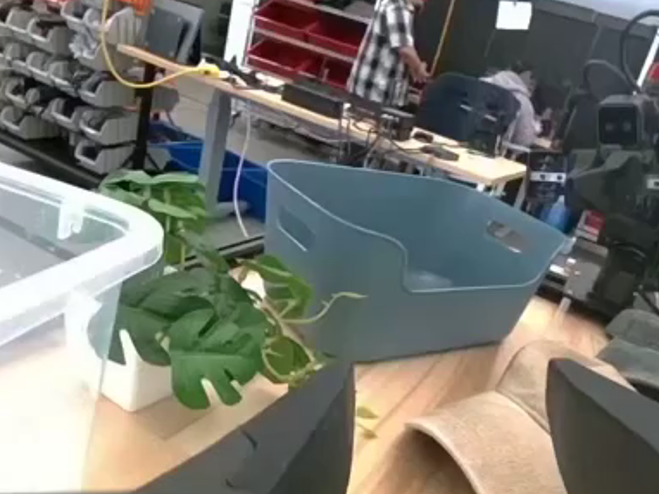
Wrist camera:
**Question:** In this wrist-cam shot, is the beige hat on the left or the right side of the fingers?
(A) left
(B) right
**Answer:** B

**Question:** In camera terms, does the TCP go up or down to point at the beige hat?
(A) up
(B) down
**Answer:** B

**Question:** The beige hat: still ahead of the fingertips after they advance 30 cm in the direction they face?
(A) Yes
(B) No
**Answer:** B

